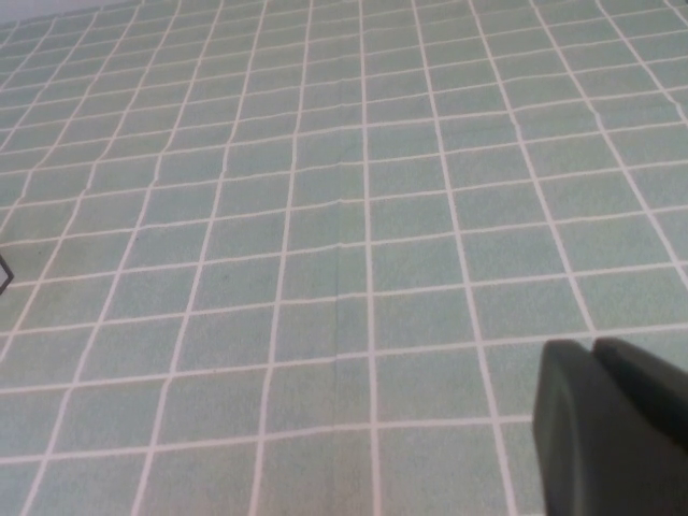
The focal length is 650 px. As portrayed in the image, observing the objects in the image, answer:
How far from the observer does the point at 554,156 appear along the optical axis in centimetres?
41.6

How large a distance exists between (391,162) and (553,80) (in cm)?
14.7

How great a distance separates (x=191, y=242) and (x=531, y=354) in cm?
22.1

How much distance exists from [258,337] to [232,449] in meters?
0.067

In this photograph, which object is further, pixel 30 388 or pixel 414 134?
pixel 414 134

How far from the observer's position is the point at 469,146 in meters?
0.441

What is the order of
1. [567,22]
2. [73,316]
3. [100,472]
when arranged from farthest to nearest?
1. [567,22]
2. [73,316]
3. [100,472]

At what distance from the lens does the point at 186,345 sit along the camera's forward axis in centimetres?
34.5

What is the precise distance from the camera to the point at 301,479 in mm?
274

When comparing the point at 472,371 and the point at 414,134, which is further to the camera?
the point at 414,134

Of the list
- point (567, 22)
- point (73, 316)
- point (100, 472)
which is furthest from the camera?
point (567, 22)

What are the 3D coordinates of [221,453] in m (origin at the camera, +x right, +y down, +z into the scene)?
(-0.053, 0.081, 0.291)

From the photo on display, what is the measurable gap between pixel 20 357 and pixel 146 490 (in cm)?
12.9

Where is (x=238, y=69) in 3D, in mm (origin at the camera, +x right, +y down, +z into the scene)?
(-95, -186, 602)

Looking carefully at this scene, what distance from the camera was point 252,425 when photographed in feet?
0.982

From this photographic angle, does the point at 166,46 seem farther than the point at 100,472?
Yes

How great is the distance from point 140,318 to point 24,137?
0.970 feet

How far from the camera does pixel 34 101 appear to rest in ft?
2.043

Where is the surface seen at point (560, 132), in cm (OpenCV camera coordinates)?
(14.5, -9.2, 43.4)

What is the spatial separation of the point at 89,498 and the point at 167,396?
57 mm

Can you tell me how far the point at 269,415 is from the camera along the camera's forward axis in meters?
0.302

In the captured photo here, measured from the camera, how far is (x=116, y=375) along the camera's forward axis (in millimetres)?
338

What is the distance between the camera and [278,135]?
0.496m
